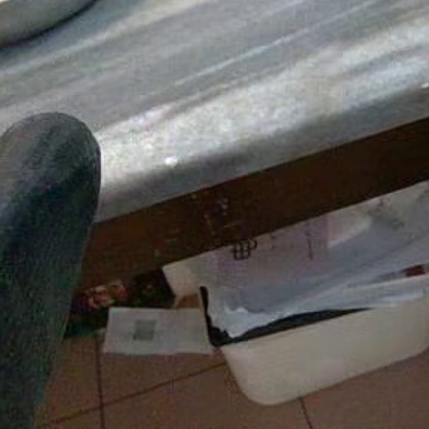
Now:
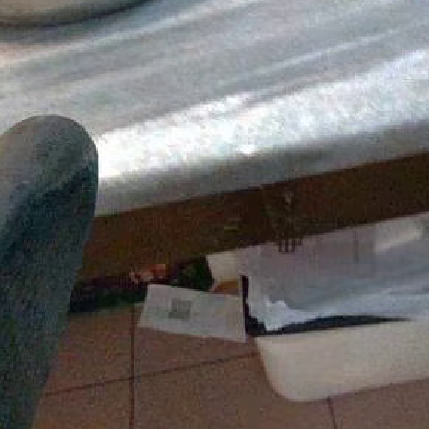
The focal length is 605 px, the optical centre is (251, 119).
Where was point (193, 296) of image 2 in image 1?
[155, 314]
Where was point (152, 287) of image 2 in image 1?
[113, 311]
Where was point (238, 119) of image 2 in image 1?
[158, 132]
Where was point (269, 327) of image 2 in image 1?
[233, 334]
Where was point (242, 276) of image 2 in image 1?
[201, 288]
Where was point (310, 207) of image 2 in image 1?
[240, 209]
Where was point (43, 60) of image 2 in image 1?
out of view
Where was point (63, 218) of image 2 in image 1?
on the gripper
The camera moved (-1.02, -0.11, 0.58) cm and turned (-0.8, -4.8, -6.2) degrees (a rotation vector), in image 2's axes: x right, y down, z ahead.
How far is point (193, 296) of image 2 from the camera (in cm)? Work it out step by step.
Match in image 1: (155, 314)
Lens distortion: small
Corrected for the turn = (155, 314) rotated by (0.8, 4.8, 6.2) degrees = (187, 294)
Disparity in x = 187 − 193 = -6 px, too small to triangulate
Depth ≈ 94.3 cm
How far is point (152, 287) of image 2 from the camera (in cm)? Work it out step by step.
Match in image 1: (113, 311)
Lens distortion: small
Corrected for the turn = (113, 311) rotated by (0.8, 4.8, 6.2) degrees = (147, 286)
Disparity in x = 147 − 152 = -5 px, too small to triangulate
Depth ≈ 95.8 cm
